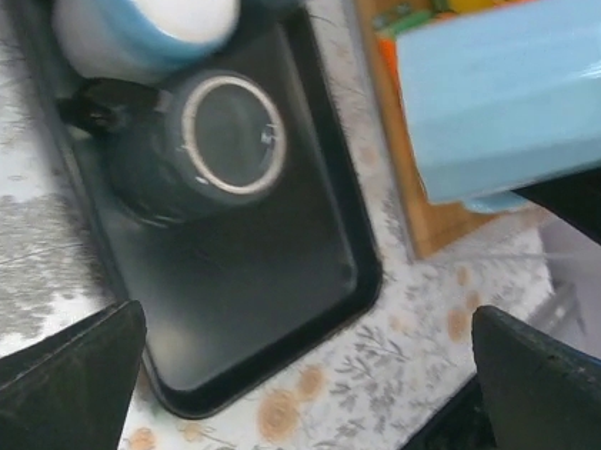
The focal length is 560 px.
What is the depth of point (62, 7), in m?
0.34
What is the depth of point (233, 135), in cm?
33.4
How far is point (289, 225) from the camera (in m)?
0.47
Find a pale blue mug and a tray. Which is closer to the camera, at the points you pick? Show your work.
Pale blue mug: at (566, 83), depth: about 21.8 cm
Tray: at (244, 287), depth: about 43.6 cm
Depths: 21.8 < 43.6
Answer: pale blue mug
